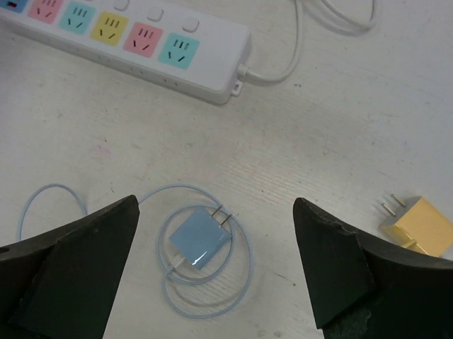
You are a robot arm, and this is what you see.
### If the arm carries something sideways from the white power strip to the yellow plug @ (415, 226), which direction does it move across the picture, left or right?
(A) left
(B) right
(B)

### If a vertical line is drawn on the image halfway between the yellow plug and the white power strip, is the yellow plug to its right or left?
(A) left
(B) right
(B)

